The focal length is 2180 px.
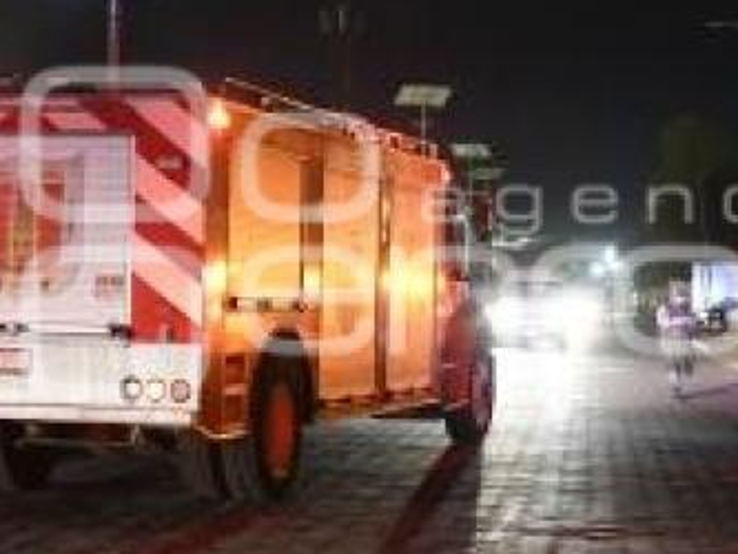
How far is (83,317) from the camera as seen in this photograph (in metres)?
15.4

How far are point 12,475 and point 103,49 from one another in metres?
19.6

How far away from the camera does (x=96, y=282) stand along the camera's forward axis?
50.4ft

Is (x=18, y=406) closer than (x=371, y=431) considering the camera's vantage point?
Yes

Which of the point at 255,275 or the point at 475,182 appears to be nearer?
the point at 255,275

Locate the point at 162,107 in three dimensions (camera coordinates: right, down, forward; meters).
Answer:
(-1.43, -1.18, 15.24)

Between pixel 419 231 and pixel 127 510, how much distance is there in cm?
557

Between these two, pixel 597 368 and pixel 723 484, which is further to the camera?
pixel 597 368

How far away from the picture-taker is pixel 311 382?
682 inches

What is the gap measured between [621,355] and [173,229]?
3724cm

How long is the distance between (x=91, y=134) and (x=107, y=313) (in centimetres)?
127

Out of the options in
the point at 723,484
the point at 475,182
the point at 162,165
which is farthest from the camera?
the point at 475,182

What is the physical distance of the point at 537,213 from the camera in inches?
1406

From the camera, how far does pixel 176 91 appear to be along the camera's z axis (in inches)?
599

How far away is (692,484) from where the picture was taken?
18.4 metres

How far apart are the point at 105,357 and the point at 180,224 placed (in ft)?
3.53

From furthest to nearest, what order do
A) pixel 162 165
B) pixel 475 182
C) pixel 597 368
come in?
pixel 597 368 → pixel 475 182 → pixel 162 165

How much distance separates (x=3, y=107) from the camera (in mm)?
15640

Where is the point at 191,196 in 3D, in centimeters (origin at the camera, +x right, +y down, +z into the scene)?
(-123, -56, 1518)

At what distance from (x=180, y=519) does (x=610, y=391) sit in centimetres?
1941

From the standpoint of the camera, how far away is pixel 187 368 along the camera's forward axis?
15089 millimetres

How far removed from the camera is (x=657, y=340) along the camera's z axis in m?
60.4

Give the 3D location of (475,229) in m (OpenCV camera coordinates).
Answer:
(1.12, -0.50, 23.03)
